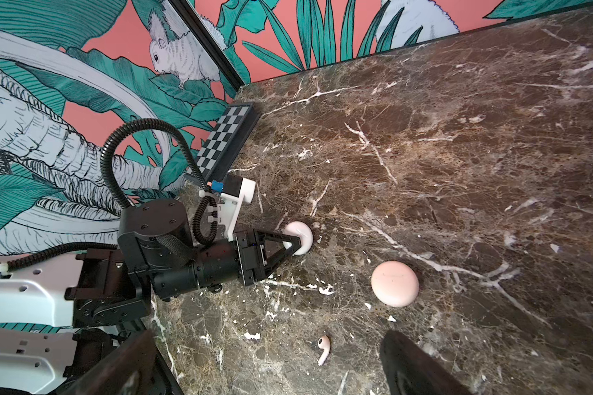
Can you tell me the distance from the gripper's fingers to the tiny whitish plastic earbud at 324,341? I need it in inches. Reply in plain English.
The fingertips are 9.4 inches from the tiny whitish plastic earbud at 324,341.
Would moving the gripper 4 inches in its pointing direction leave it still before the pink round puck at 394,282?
yes
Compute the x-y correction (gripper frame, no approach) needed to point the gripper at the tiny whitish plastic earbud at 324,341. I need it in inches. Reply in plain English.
The in-plane displacement from the gripper axis to the tiny whitish plastic earbud at 324,341 amounts to 3.1 inches to the right and 7.3 inches down.
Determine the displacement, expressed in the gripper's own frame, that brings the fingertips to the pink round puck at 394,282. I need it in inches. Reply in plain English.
The hand-frame displacement from the fingertips to the pink round puck at 394,282 is 6.0 inches to the right, 3.9 inches down and 5.5 inches forward.
